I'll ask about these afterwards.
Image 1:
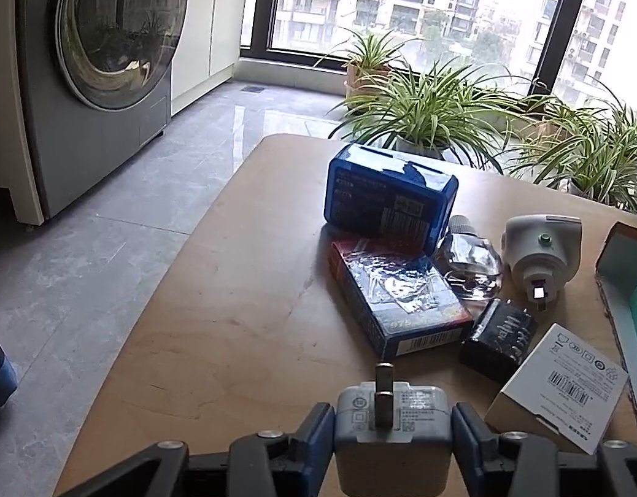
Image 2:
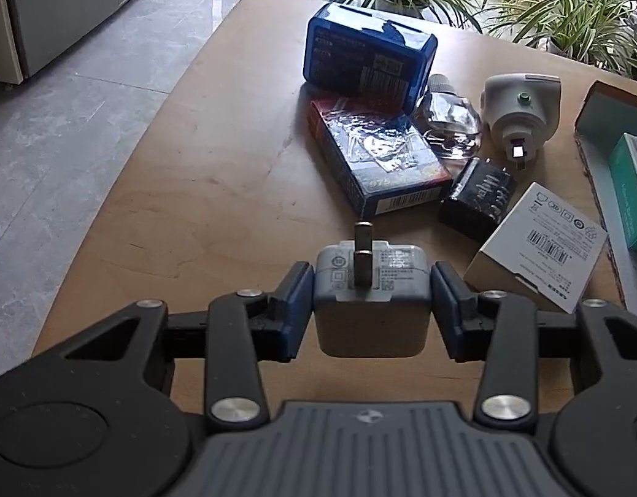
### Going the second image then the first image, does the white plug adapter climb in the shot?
no

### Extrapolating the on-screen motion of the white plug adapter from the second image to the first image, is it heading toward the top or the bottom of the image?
the bottom

